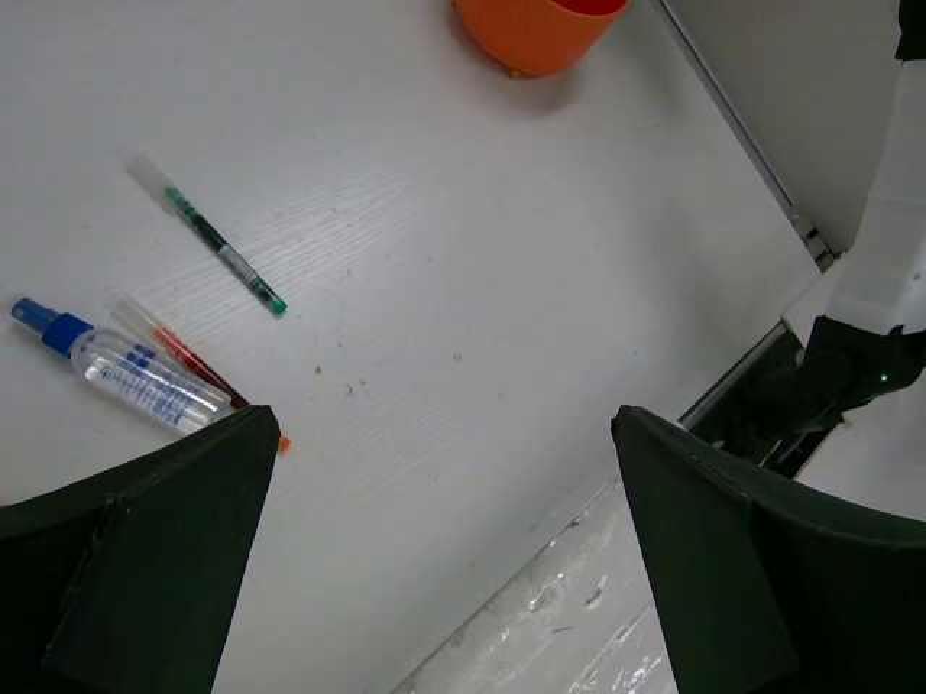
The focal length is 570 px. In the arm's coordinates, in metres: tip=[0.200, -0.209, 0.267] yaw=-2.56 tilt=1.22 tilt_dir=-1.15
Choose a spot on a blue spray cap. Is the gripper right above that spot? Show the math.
Blue spray cap: pixel (60, 328)
Where the gripper would land: (308, 486)
Offset right in the picture ≈ -0.149 m
Offset up in the picture ≈ 0.083 m
Picture right, in the arm's axes = (cos(yaw), sin(yaw)) = (cos(-2.56), sin(-2.56)) = (-0.836, -0.549)
Picture up, in the arm's axes = (-sin(yaw), cos(yaw)) = (0.549, -0.836)
Move = offset right × picture right + offset up × picture up = -0.149 × (-0.836, -0.549) + 0.083 × (0.549, -0.836) = (0.170, 0.012) m
Goal = tip + move = (0.200, -0.209) + (0.170, 0.012) = (0.370, -0.197) m
Length of the move = √(0.170² + 0.012²) = 0.170 m
Lined up (within 0.02 m)? 0.170 ≥ 0.02, so no
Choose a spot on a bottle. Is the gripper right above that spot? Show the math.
Bottle: pixel (120, 367)
Where the gripper would land: (308, 486)
Offset right in the picture ≈ -0.116 m
Offset up in the picture ≈ 0.063 m
Picture right, in the arm's axes = (cos(yaw), sin(yaw)) = (cos(-2.56), sin(-2.56)) = (-0.836, -0.549)
Picture up, in the arm's axes = (-sin(yaw), cos(yaw)) = (0.549, -0.836)
Move = offset right × picture right + offset up × picture up = -0.116 × (-0.836, -0.549) + 0.063 × (0.549, -0.836) = (0.132, 0.011) m
Goal = tip + move = (0.200, -0.209) + (0.132, 0.011) = (0.332, -0.198) m
Length of the move = √(0.132² + 0.011²) = 0.132 m
Lined up (within 0.02 m)? 0.132 ≥ 0.02, so no
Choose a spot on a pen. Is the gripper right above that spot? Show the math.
Pen: pixel (142, 169)
Where the gripper would land: (308, 486)
Offset right in the picture ≈ -0.127 m
Offset up in the picture ≈ 0.207 m
Picture right, in the arm's axes = (cos(yaw), sin(yaw)) = (cos(-2.56), sin(-2.56)) = (-0.836, -0.549)
Picture up, in the arm's axes = (-sin(yaw), cos(yaw)) = (0.549, -0.836)
Move = offset right × picture right + offset up × picture up = -0.127 × (-0.836, -0.549) + 0.207 × (0.549, -0.836) = (0.220, -0.103) m
Goal = tip + move = (0.200, -0.209) + (0.220, -0.103) = (0.420, -0.312) m
Length of the move = √(0.220² + (-0.103)²) = 0.243 m
Lined up (within 0.02 m)? 0.243 ≥ 0.02, so no
